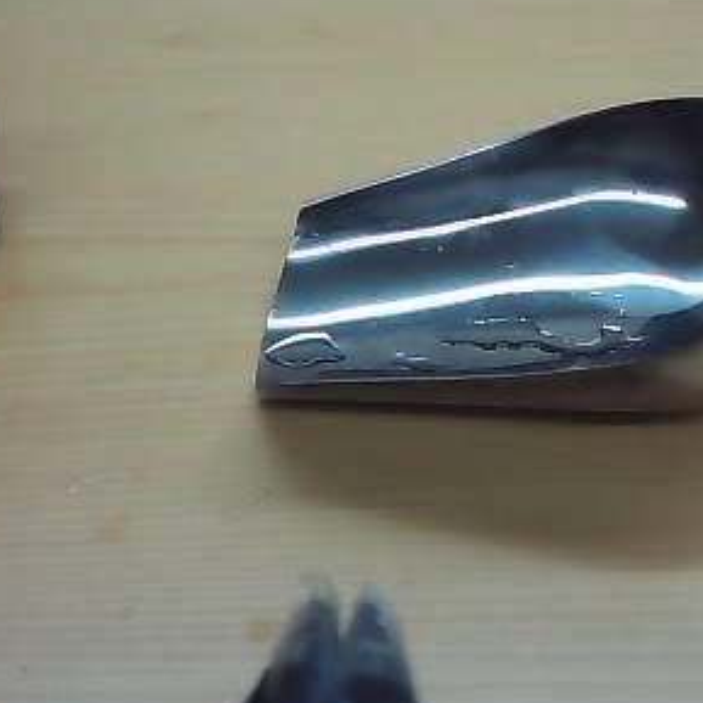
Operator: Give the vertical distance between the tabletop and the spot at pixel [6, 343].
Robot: 0.0 cm
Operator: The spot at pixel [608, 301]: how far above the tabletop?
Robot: 1.8 cm
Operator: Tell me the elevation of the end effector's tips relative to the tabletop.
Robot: 13.3 cm
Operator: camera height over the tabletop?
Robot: 21.4 cm
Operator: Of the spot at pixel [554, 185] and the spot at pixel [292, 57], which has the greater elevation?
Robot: the spot at pixel [554, 185]
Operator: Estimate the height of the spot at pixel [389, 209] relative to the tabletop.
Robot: 2.5 cm
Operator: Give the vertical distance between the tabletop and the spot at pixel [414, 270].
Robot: 1.6 cm
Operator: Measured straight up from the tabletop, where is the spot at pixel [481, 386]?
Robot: 1.7 cm
